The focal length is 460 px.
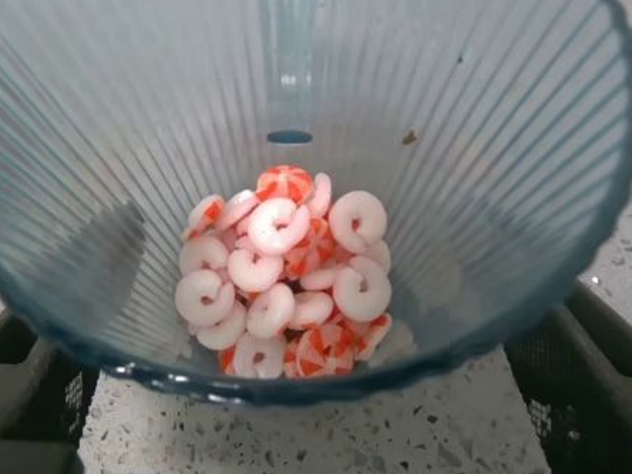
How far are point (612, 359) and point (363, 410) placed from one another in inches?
2.92

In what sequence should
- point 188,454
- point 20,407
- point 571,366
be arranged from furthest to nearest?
point 188,454, point 571,366, point 20,407

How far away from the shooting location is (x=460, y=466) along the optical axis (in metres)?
0.14

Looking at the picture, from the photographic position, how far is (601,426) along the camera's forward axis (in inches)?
3.09

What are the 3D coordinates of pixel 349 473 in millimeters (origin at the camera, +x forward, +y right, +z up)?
(134, 9, -69)

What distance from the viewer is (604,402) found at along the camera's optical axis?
0.258 ft

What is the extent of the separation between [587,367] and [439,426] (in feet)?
0.22

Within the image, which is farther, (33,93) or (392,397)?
(392,397)

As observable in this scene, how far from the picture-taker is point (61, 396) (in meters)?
0.07

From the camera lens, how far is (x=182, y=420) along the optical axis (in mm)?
137

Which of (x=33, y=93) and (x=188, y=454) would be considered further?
(x=188, y=454)

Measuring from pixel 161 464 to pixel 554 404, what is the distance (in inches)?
4.16

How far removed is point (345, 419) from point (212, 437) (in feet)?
0.13

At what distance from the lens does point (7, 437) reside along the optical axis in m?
0.06

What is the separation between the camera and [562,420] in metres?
0.09

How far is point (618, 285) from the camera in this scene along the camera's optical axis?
0.532 ft

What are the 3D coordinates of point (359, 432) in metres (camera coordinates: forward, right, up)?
(0.139, 0.013, -0.058)

